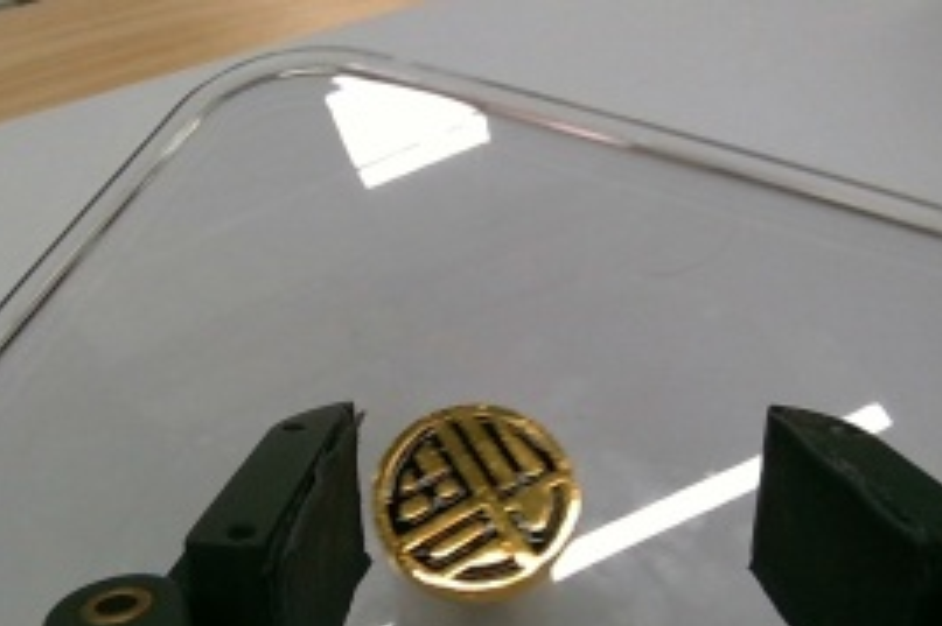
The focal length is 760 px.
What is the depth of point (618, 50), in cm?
22.6
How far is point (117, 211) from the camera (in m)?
0.199
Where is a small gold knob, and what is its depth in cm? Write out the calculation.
Pixel: (478, 501)
Endpoints: (376, 501), (579, 501)
Size in pixels = 579 − 376 = 203 px
True size ≈ 3.3 cm
Depth = focal length × true size / size in pixels = 760 × 3.3 / 203 = 12.4 cm
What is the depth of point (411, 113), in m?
0.214
